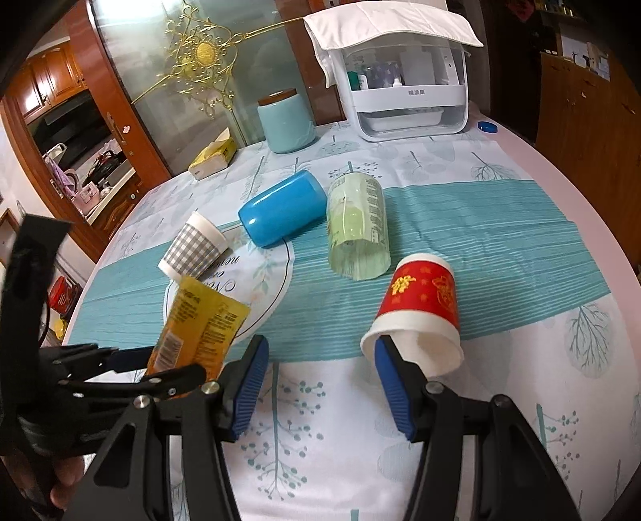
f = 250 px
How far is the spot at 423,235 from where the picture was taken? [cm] 25.9 centimetres
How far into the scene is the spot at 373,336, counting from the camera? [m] 0.151 metres
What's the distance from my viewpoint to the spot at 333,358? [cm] 20.4 centimetres
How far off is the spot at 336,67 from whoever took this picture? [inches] 13.4 inches
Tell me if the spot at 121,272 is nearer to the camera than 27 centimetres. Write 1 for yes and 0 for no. 0
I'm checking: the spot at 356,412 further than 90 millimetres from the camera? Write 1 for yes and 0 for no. 1
